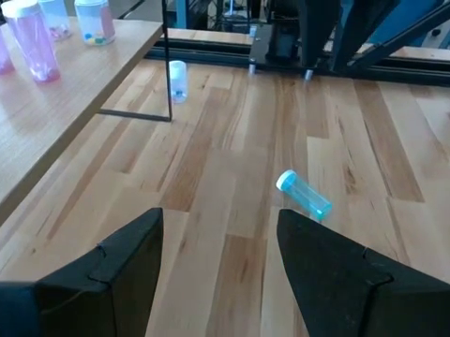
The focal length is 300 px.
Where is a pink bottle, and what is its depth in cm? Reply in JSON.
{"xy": [39, 48], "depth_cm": 24.9}
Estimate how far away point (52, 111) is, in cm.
23.2
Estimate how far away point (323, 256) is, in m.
0.076
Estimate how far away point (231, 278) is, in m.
0.286
